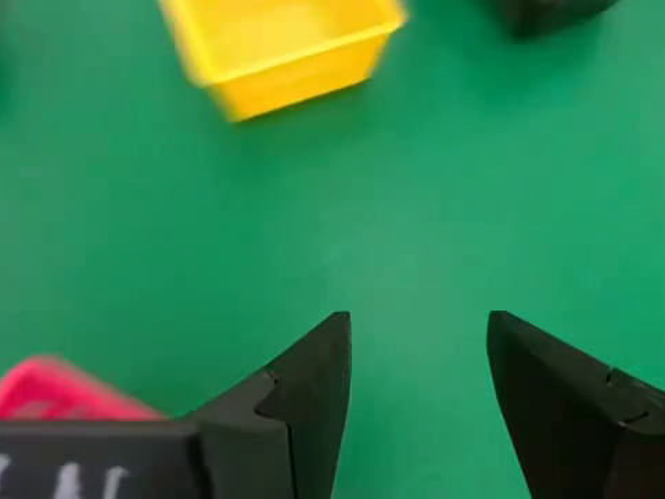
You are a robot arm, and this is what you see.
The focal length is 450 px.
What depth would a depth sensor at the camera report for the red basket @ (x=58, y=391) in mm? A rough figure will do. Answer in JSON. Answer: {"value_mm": 180}
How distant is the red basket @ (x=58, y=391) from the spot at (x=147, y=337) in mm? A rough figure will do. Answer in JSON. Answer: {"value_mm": 65}
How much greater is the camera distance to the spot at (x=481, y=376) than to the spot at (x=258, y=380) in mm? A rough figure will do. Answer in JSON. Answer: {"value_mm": 163}
